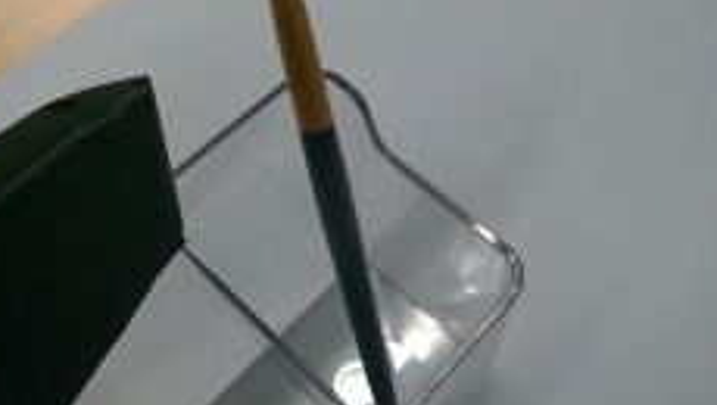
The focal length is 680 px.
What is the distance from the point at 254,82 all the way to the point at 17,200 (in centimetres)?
20.5

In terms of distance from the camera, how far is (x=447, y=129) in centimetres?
24.9

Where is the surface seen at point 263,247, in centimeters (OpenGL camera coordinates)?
(-2.3, -1.1, -17.8)

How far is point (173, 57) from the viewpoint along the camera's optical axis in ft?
0.907

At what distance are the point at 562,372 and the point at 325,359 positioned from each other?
0.239ft

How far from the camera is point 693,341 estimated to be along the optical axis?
0.203 meters

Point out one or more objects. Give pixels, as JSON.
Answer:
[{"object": "paintbrush", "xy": [338, 228]}, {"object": "clear plastic holder", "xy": [469, 241]}]

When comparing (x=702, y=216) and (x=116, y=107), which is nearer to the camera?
(x=116, y=107)

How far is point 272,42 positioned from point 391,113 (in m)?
0.059

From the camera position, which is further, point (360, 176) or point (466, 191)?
point (466, 191)

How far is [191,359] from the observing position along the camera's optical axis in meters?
0.204

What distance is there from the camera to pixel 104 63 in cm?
27.8

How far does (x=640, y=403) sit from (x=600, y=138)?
0.095 meters

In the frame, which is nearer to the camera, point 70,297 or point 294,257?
point 70,297

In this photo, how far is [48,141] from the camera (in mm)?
74

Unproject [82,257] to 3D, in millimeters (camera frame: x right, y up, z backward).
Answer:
(-28, -6, -77)

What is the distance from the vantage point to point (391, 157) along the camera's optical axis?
142 millimetres

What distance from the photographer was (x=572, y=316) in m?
0.212
